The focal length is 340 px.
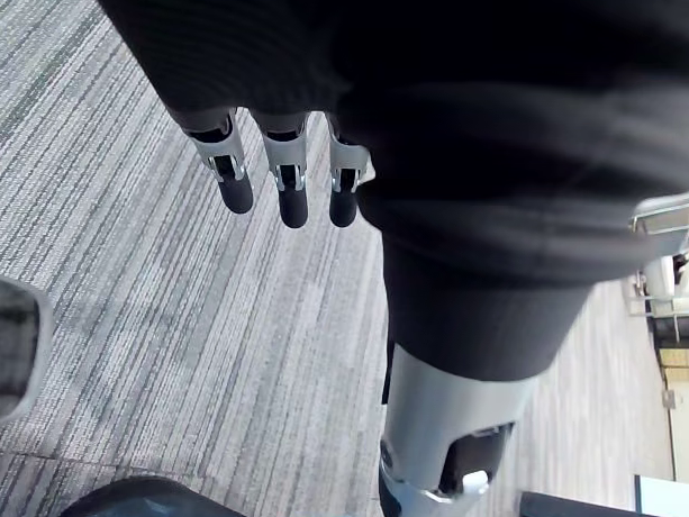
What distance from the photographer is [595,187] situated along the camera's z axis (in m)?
0.05

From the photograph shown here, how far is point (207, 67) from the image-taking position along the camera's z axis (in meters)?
0.07

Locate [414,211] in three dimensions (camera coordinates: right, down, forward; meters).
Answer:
(0.011, -0.007, 0.054)

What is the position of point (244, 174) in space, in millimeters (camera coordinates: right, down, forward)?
(-46, -39, 161)

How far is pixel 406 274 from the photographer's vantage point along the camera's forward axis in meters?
0.06

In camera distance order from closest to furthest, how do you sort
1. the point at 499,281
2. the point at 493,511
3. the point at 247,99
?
the point at 499,281
the point at 247,99
the point at 493,511

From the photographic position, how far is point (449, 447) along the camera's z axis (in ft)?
0.20

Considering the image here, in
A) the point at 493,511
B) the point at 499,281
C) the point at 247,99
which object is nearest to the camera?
the point at 499,281

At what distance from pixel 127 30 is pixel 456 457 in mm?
103

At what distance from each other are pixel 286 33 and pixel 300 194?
0.11 metres

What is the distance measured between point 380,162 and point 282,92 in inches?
1.07

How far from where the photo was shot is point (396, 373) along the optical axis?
0.07 m

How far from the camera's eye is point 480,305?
0.05m

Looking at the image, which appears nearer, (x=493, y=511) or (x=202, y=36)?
(x=202, y=36)

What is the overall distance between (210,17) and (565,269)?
0.231ft

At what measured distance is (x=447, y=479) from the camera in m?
0.07

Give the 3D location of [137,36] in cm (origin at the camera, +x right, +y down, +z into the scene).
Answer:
(-4.0, -4.3, 6.8)

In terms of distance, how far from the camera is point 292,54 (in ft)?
0.20

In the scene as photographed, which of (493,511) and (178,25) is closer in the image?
(178,25)

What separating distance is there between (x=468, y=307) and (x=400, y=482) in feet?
0.14

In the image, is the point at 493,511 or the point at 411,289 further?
the point at 493,511

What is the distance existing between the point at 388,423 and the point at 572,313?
4.2cm

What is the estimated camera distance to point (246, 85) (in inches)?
2.86
